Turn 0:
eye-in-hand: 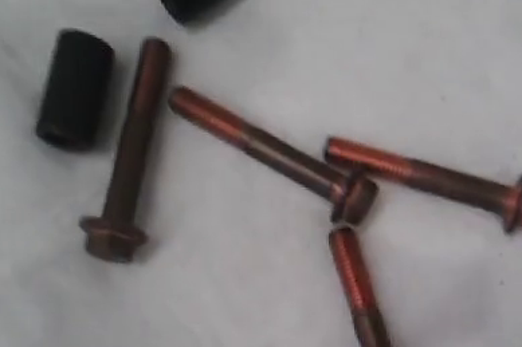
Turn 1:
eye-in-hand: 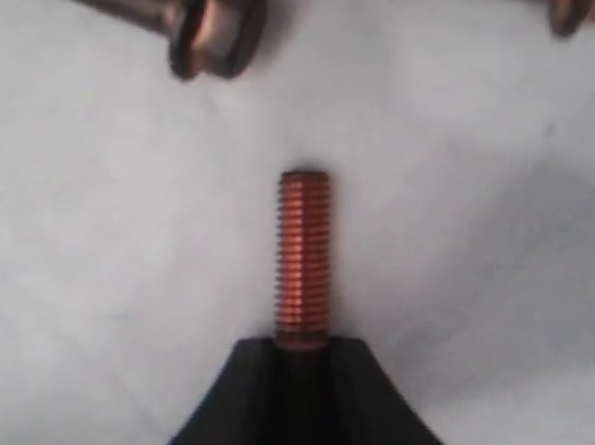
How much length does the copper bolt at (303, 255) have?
2.8 centimeters
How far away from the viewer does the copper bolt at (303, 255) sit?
11.1 centimeters
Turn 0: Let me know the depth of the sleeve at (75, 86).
18.3 centimeters
